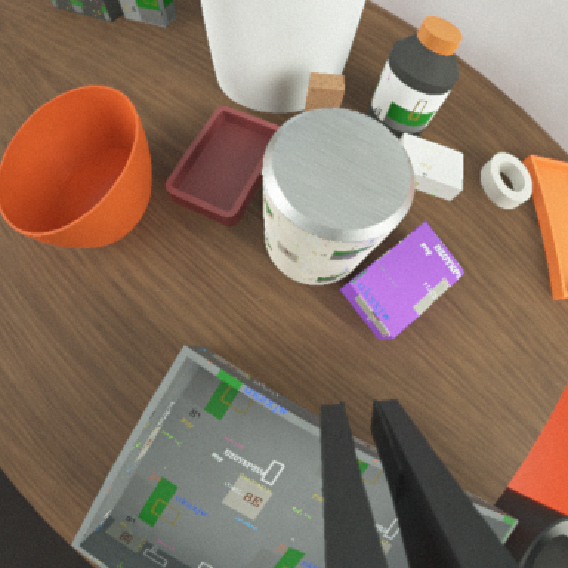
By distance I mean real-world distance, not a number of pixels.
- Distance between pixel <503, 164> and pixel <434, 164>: 90 mm
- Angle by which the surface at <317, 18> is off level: 89°
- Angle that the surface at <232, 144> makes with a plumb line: 90°
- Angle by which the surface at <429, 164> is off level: 0°
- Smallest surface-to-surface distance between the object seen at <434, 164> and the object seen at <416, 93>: 7 mm
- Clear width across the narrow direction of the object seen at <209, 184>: 52 mm
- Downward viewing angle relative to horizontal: 79°
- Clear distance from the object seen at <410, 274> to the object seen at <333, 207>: 6 mm
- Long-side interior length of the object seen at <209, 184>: 79 mm
